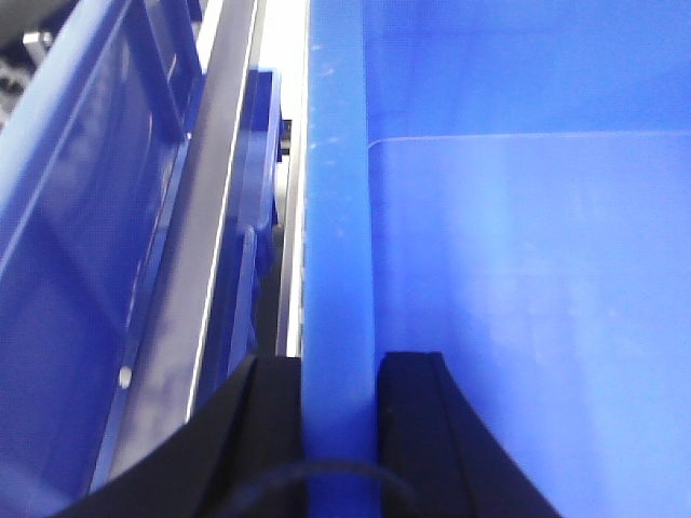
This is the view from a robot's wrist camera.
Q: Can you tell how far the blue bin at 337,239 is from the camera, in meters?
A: The depth is 0.114 meters.
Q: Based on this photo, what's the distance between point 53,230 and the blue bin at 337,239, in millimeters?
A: Somewhere around 138 millimeters.
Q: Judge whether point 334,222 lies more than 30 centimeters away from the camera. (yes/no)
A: No.
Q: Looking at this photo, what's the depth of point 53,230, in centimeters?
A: That's 20.2 centimeters.
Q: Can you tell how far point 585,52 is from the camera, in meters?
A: Maybe 0.272 meters.
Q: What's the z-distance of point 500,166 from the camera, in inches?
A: It's 12.3 inches away.
